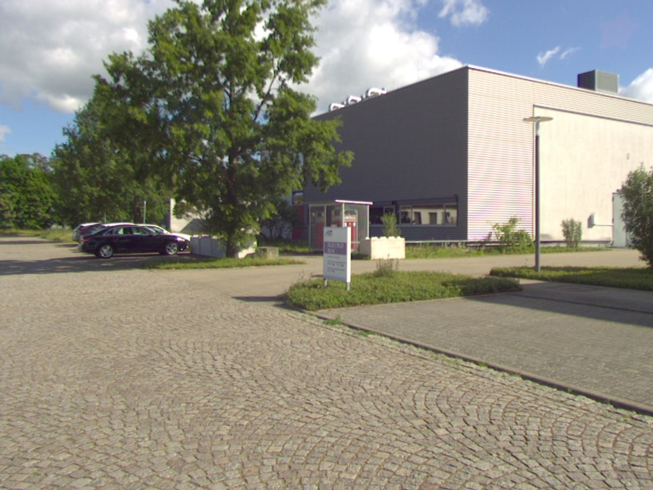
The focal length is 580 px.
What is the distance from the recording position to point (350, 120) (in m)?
36.1

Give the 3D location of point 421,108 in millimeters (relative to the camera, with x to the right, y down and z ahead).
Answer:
(4983, -6900, 29967)

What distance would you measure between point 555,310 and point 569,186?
24.5 metres

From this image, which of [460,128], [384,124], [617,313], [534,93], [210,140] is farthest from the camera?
[384,124]

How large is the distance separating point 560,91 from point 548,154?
344 centimetres

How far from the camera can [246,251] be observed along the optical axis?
23.1 metres

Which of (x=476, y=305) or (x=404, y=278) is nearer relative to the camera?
(x=476, y=305)

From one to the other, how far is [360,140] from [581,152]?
12602mm

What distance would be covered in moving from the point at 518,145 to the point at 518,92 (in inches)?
101

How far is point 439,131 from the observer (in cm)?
2866

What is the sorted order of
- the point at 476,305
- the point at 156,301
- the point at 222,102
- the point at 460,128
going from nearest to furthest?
the point at 476,305
the point at 156,301
the point at 222,102
the point at 460,128

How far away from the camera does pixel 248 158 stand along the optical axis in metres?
19.4

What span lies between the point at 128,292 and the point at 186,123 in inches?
326

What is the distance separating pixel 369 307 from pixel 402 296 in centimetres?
155

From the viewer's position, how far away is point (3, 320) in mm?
8912

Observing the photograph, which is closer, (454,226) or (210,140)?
(210,140)

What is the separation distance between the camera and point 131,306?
10.4 m

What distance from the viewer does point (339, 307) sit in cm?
971

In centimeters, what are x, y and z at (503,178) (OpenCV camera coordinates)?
(881, -325, 2859)

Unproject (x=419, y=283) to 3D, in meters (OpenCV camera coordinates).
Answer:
(1.82, 0.72, 11.33)

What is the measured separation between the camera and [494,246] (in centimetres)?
2636

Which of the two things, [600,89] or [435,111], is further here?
[600,89]

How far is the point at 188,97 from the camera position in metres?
18.2
